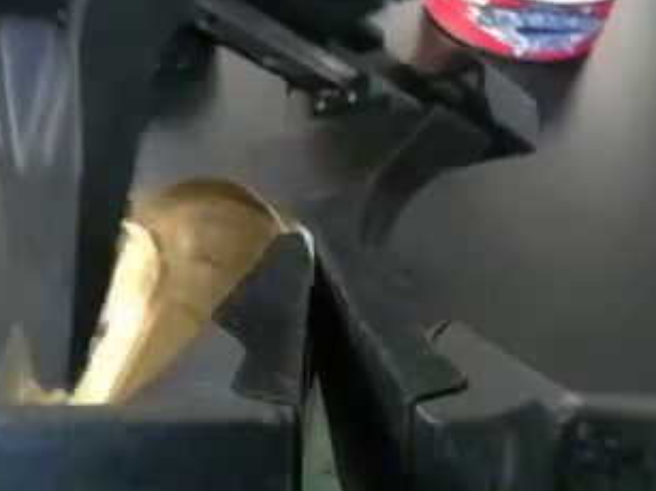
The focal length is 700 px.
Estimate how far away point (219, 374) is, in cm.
6.2
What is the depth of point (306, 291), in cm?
8.3
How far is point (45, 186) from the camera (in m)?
0.117
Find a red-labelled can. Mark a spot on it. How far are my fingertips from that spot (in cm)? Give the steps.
Where the fingertips would meet: at (314, 269), depth ≈ 11.0 cm
Red-labelled can: at (518, 3), depth ≈ 29.8 cm
Forward = object depth − fingertip depth = 29.8 − 11.0 = 18.8 cm
Right of the fingertips ≈ 10.5 cm
Down from the fingertips ≈ -8.2 cm
Straight-line distance = √(forward² + right² + down²) = √(18.8² + 10.5² + (-8.2)²) = 23.0 cm
